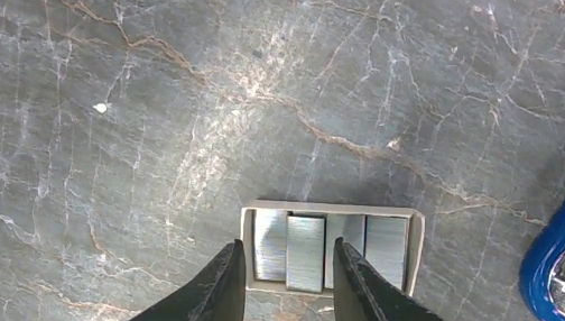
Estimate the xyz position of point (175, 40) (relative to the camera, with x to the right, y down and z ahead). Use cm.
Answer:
(-3.7, -4.1, 17.0)

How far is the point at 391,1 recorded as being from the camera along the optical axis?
0.154 m

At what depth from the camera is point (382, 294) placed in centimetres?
9.7

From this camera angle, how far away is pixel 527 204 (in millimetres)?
153

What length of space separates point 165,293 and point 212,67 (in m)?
0.088

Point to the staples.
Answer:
[325,250]

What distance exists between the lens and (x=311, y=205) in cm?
16.3

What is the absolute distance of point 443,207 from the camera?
0.522 ft

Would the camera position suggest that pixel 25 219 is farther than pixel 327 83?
Yes

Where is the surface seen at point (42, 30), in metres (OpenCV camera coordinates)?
(-0.087, -0.047, 0.181)

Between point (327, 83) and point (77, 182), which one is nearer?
point (327, 83)

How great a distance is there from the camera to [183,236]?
18.1 cm

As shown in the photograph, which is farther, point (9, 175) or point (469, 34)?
point (9, 175)

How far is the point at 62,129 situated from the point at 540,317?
0.594 ft

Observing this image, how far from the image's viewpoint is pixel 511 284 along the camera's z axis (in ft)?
0.518

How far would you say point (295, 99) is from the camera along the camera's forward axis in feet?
0.539

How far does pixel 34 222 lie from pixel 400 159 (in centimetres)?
14.5

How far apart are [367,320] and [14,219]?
0.546ft

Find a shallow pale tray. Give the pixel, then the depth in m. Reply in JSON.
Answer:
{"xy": [417, 253], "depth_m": 0.153}
